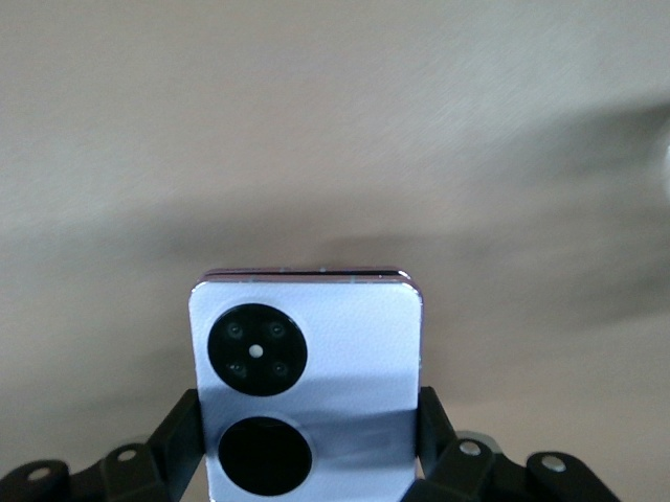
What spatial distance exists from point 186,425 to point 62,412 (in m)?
0.132

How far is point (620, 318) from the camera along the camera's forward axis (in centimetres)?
19.5

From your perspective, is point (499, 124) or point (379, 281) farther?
point (499, 124)

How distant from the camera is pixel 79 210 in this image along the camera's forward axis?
19.4cm

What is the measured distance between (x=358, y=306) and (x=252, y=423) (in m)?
0.052

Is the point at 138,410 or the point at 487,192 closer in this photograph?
the point at 487,192

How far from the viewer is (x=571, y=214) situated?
18.6cm

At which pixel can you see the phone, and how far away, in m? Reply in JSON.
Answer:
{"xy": [306, 360], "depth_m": 0.126}

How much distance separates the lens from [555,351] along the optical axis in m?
0.199

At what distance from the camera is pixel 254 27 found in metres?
0.177

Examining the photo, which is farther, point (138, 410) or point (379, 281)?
point (138, 410)

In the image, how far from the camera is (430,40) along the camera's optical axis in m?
0.175

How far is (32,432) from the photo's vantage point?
8.52 inches

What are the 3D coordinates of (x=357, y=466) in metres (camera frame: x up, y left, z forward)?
(-0.072, -0.007, 0.135)

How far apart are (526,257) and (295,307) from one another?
12.3cm

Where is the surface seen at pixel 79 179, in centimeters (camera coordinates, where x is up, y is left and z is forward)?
(3.5, 12.3, 19.1)

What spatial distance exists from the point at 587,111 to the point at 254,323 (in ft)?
0.555

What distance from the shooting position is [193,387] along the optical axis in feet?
0.682
